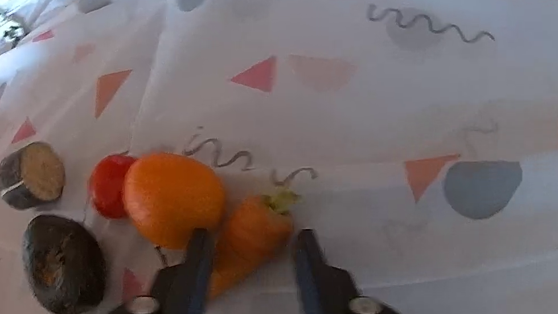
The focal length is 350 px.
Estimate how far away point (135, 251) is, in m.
0.15
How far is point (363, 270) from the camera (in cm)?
11.6
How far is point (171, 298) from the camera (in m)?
0.08
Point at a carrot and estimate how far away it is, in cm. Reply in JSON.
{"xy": [258, 227], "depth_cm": 11.7}
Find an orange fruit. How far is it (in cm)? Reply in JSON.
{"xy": [173, 196], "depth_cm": 12.0}
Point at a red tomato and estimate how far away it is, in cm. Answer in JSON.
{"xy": [106, 181], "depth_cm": 14.7}
